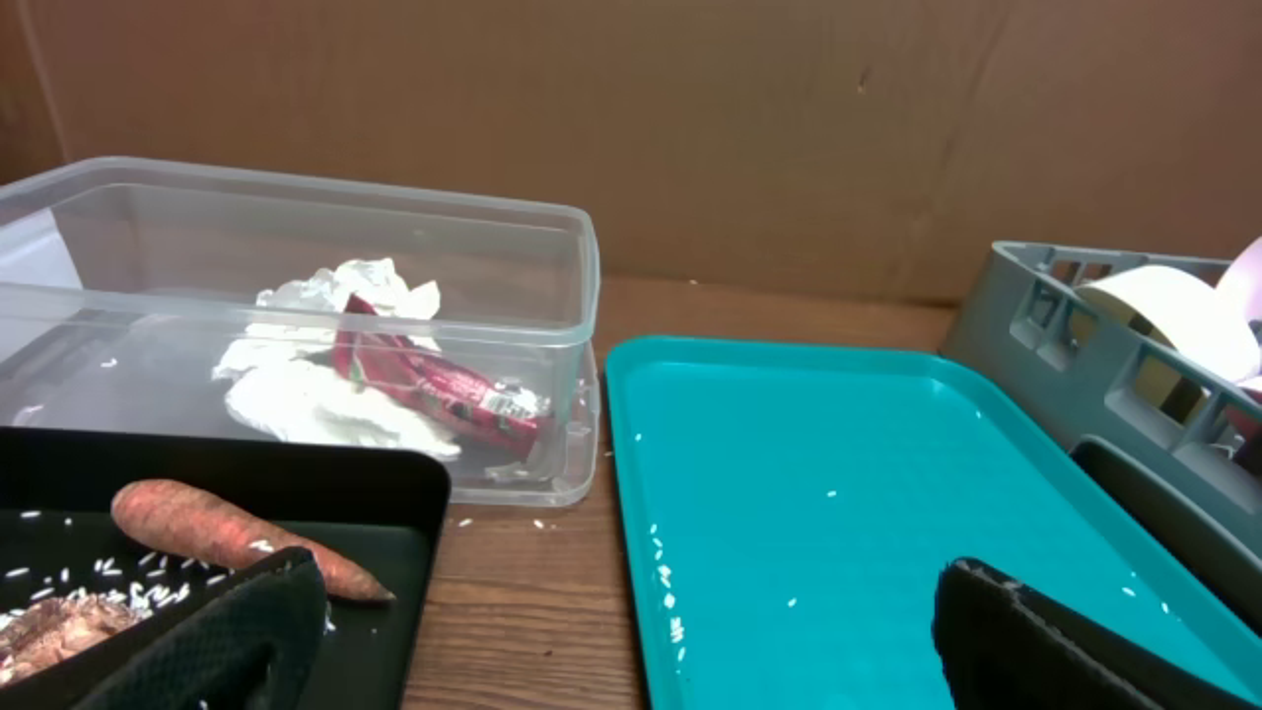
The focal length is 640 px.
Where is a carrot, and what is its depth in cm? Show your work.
Pixel: (247, 537)
Endpoints: (112, 499), (375, 578)
Span in pixels = √((375 − 112)² + (578 − 499)²) = 275 px
True span ≈ 11.8 cm
Distance from the camera = focal length × true span / span in pixels = 640 × 11.8 / 275 = 27.5 cm
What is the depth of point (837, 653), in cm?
28.2
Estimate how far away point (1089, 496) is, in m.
0.388
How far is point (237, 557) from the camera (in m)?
0.266
